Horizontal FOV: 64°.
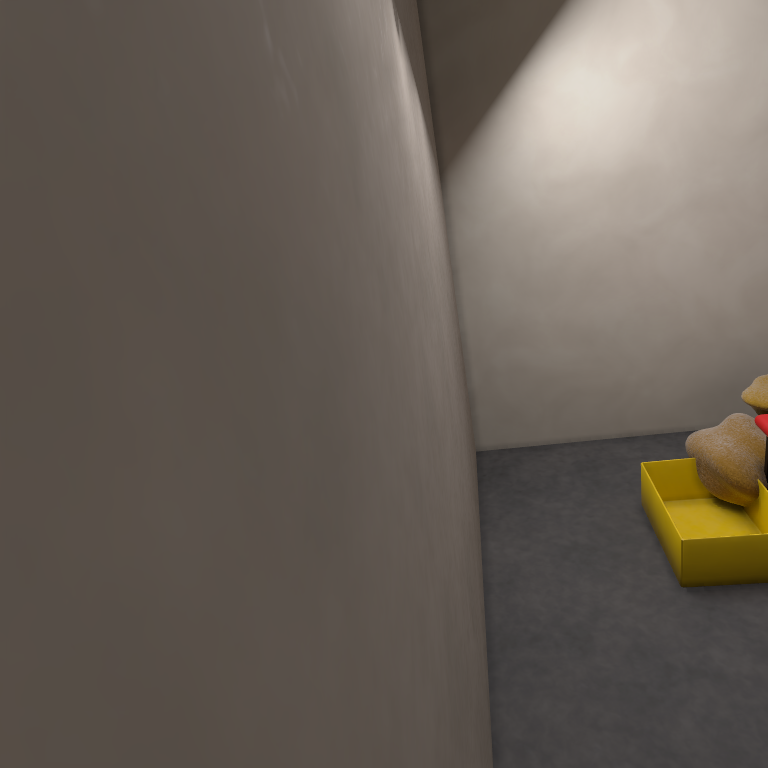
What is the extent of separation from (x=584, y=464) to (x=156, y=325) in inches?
125.65

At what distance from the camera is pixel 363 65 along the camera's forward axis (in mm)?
832

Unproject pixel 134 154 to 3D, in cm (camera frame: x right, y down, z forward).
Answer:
(-9.1, -8.3, 22.4)

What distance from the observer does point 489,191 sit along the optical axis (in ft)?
9.63

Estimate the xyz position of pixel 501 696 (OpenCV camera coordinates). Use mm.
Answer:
(383, 1018, 2010)

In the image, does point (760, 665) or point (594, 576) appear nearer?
point (760, 665)

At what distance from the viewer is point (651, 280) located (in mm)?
3018

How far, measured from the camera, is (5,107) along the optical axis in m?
0.16

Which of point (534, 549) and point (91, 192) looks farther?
point (534, 549)

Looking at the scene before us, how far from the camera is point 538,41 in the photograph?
8.766 ft

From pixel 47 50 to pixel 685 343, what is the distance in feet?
11.02

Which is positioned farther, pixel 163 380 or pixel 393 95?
pixel 393 95

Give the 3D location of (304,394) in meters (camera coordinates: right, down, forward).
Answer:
(-0.051, 0.007, 0.395)

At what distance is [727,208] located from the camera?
2852 mm

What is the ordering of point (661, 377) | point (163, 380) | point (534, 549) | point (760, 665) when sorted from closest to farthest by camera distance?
point (163, 380), point (760, 665), point (534, 549), point (661, 377)

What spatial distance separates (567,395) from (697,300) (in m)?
0.78

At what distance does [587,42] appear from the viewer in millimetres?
2653

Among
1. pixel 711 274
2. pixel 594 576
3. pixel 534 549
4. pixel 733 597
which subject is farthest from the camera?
pixel 711 274

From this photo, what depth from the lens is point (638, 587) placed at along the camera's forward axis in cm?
234.3

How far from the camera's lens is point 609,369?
10.562 ft

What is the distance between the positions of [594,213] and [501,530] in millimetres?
1549

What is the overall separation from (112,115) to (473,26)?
9.523ft

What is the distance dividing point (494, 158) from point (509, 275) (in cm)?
56.1
